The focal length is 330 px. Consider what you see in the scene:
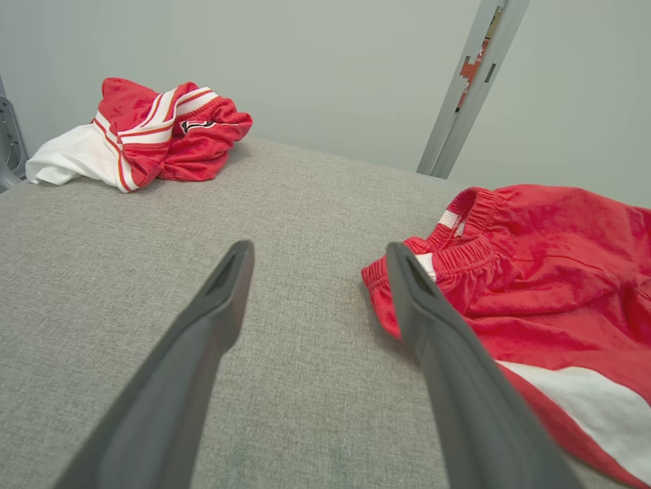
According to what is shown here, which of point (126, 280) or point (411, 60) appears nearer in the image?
point (126, 280)

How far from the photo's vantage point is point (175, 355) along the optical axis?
6.8cm

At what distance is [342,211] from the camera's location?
32.7cm

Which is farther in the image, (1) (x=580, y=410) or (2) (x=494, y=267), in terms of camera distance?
(2) (x=494, y=267)

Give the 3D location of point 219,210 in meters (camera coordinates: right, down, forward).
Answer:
(-0.095, -0.030, 0.292)

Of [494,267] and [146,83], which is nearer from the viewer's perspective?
[494,267]

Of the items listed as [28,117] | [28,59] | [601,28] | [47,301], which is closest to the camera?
[47,301]

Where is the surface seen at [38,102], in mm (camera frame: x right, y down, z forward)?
(-671, -331, 709)

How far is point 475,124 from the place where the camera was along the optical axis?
2.299ft

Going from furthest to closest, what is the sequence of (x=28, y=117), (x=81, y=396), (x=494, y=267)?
1. (x=28, y=117)
2. (x=494, y=267)
3. (x=81, y=396)

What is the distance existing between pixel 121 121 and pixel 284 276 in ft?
0.820

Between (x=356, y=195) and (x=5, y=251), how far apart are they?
0.303 metres

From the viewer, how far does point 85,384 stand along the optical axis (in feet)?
0.547

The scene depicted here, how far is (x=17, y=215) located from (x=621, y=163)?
1.037 metres

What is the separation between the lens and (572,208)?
285mm

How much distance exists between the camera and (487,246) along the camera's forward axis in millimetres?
240

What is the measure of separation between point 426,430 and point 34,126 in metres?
1.026

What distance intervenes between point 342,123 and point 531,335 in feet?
1.927

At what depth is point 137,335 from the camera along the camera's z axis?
19.1 centimetres

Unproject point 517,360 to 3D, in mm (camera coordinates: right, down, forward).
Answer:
(122, 74, 216)

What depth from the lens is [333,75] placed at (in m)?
0.654

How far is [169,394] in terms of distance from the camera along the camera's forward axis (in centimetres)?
6.2

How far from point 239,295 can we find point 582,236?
1.005 feet
